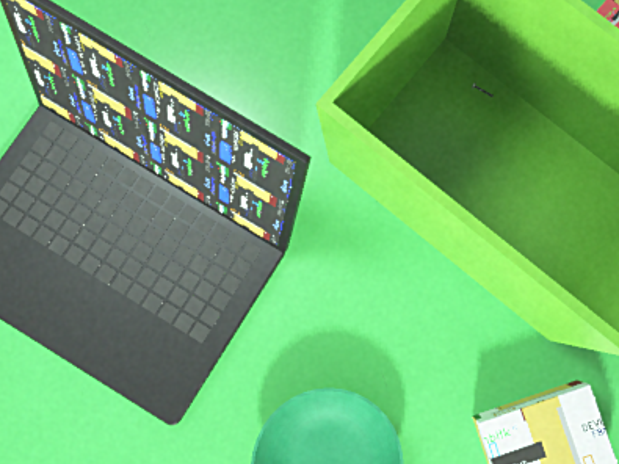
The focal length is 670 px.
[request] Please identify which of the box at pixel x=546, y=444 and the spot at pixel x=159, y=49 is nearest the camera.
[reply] The box at pixel x=546, y=444
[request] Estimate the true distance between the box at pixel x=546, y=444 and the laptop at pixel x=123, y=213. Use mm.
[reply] Around 485 mm
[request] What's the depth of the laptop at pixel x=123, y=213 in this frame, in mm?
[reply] Around 725 mm
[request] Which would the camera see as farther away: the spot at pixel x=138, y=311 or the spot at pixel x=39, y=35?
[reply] The spot at pixel x=138, y=311
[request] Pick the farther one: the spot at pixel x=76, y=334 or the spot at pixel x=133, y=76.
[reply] The spot at pixel x=76, y=334
